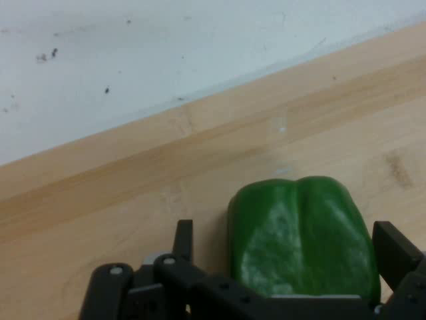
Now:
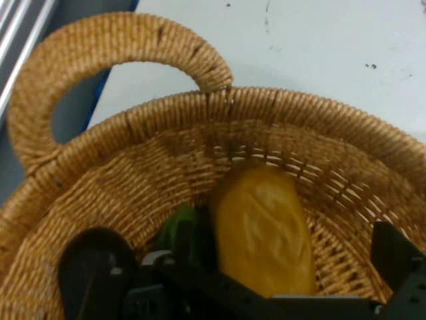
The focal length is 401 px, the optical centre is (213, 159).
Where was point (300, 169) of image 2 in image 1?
out of view
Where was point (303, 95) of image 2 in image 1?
out of view
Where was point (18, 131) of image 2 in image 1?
out of view
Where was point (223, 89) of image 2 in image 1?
out of view
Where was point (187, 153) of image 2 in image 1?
out of view
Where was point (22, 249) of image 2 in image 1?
out of view
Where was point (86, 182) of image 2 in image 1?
out of view
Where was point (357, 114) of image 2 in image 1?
out of view
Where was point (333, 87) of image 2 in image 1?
out of view
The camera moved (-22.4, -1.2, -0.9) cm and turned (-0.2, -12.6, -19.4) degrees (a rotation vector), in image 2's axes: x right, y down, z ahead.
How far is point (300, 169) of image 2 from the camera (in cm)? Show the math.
Match in image 1: out of view, so can't triangulate
Depth ≈ 22.9 cm
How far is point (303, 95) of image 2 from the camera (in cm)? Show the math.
Match in image 1: out of view, so can't triangulate
Depth ≈ 19.0 cm
